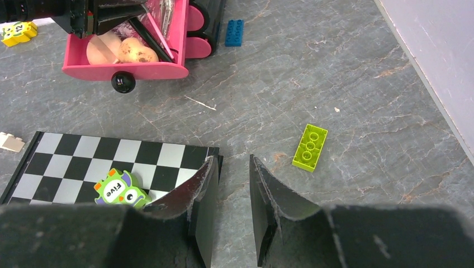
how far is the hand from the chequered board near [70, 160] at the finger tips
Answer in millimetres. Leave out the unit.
337
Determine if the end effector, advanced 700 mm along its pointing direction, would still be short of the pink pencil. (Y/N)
N.
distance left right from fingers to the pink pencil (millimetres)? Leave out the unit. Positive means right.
-125
